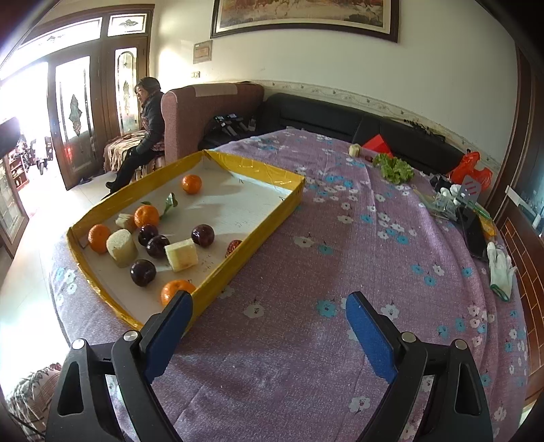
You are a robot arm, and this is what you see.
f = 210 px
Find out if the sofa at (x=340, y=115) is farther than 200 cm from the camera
no

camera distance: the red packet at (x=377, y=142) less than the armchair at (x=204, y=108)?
yes

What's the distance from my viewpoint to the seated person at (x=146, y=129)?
128.9 cm

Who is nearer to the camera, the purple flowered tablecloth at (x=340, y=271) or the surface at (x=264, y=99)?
the purple flowered tablecloth at (x=340, y=271)

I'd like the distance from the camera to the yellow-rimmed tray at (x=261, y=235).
24.0 cm

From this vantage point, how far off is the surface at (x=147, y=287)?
19.1 cm

